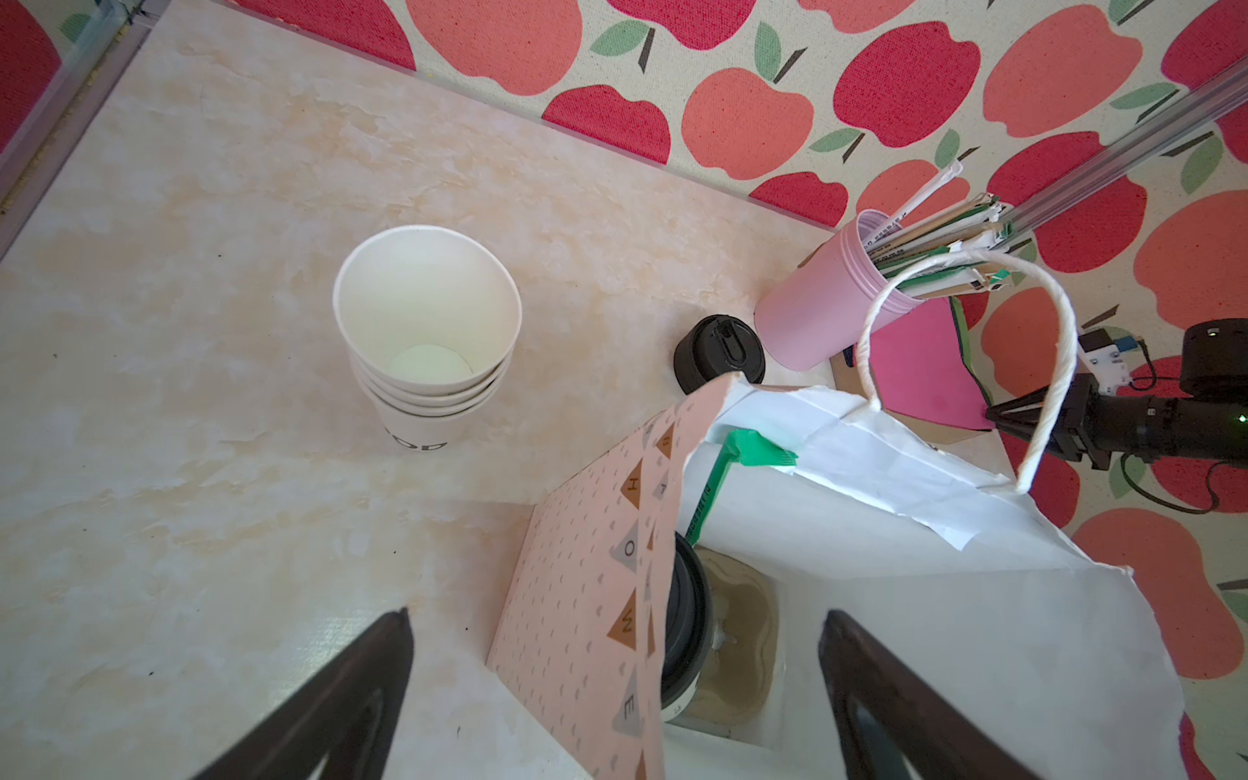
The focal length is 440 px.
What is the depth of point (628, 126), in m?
0.579
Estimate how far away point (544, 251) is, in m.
0.462
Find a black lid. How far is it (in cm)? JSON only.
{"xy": [691, 621], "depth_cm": 20.2}
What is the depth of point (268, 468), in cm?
29.8
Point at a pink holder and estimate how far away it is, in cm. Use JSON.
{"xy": [808, 318], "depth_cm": 47.2}
